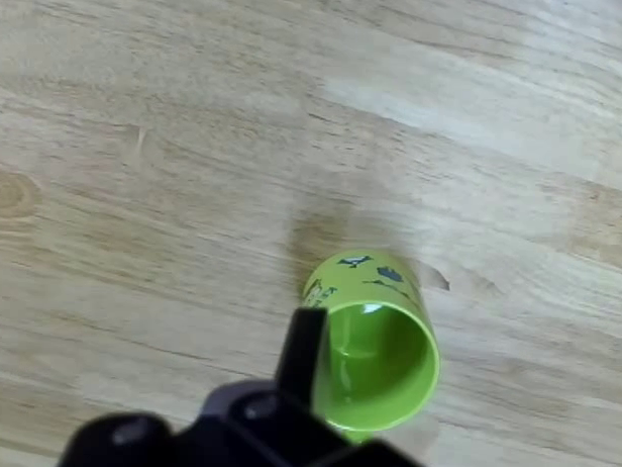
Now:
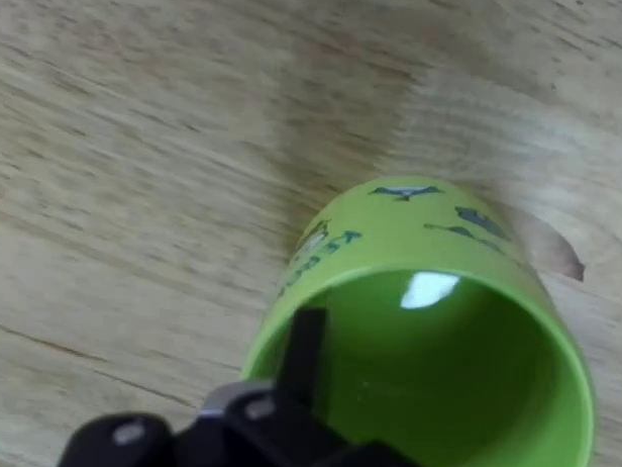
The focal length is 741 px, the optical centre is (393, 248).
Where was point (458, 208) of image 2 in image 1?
[379, 268]
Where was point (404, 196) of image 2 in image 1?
[353, 264]
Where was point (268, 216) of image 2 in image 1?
[288, 276]
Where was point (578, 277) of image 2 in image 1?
[446, 288]
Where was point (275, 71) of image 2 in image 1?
[284, 207]
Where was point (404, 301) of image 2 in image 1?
[360, 311]
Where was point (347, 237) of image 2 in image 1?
[331, 290]
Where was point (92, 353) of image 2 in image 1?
[203, 355]
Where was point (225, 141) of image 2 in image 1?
[263, 242]
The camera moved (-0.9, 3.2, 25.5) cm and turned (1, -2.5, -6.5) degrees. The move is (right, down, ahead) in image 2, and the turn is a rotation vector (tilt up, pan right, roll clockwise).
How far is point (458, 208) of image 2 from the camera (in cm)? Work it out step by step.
Match in image 1: (379, 268)
Lens distortion: small
Corrected for the turn = (379, 268) rotated by (-1, 2.5, 6.5) degrees = (408, 281)
Disparity in y = 281 - 208 = 73 px
Pixels from centre = 281 - 248 = 33 px
Depth = (focal length * move down - pixels from centre * move ahead) / disparity = (741 * 3.2 - 33 * 25.5) / 73 = (2371.2 - 841.5) / 73 = 1529.7 / 73 = 21.0 cm
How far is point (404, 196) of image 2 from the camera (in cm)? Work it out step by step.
Match in image 1: (353, 264)
Lens distortion: small
Corrected for the turn = (353, 264) rotated by (-1, 2.5, 6.5) degrees = (383, 274)
Disparity in y = 274 - 196 = 78 px
Pixels from centre = 274 - 248 = 26 px
Depth = (focal length * move down - pixels from centre * move ahead) / disparity = (741 * 3.2 - 26 * 25.5) / 78 = (2371.2 - 663) / 78 = 1708.2 / 78 = 21.9 cm
